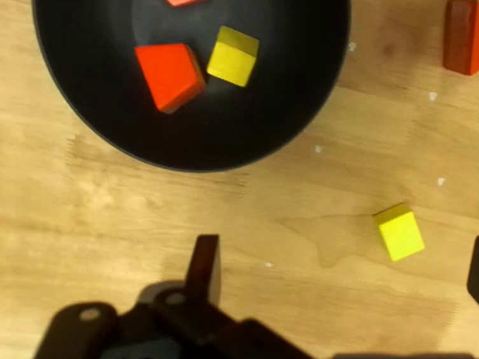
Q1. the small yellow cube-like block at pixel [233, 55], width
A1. ~2.8 cm

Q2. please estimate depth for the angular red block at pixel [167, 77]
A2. ~28.7 cm

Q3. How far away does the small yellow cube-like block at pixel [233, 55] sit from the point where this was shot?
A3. ~30.6 cm

